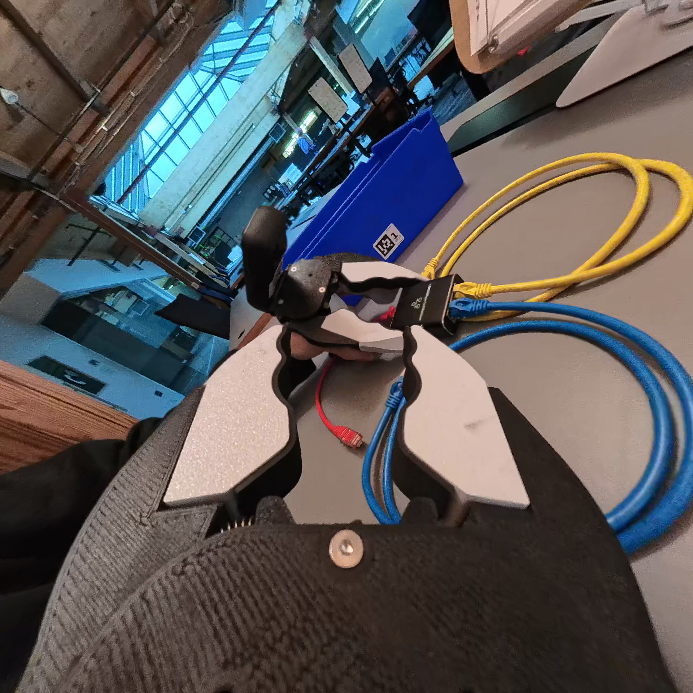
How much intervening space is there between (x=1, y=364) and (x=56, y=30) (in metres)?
4.46

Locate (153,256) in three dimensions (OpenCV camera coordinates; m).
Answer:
(-3.036, -1.420, 4.567)

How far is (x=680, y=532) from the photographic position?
105 millimetres

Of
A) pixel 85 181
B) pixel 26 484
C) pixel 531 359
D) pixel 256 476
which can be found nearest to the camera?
pixel 256 476

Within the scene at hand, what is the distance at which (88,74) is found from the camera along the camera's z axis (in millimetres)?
3579

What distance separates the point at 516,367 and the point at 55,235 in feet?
20.06

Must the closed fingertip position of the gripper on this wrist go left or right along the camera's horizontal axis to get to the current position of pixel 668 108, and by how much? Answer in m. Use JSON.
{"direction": "right", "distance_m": 0.244}

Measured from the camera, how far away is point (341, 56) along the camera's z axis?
96.13 inches

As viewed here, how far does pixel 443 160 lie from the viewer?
0.38 meters

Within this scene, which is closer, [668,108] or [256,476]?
[256,476]

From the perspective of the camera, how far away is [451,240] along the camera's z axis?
1.042 feet

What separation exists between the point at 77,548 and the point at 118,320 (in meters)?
6.29

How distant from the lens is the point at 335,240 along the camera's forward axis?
1.239 ft

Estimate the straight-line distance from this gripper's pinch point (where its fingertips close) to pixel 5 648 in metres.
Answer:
0.34

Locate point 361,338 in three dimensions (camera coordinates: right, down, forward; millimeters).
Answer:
(13, -8, 263)

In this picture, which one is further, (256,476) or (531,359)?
(531,359)

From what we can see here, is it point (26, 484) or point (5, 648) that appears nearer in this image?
point (5, 648)

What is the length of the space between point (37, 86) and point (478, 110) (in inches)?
198.40

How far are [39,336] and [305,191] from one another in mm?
4488

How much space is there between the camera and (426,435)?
0.07m

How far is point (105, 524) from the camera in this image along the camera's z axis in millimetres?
57

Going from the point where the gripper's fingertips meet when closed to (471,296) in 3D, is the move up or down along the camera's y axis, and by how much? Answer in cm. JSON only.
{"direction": "up", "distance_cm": 3.2}

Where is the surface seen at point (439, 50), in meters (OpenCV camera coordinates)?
(0.532, -1.687, 1.657)

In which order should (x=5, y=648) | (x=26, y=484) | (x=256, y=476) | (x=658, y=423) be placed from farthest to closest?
(x=26, y=484) > (x=5, y=648) > (x=658, y=423) > (x=256, y=476)

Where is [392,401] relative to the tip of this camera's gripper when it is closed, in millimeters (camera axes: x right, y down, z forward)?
(37, 53, 94)

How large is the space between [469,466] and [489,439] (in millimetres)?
11

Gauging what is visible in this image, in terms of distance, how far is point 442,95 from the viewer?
4.29 m
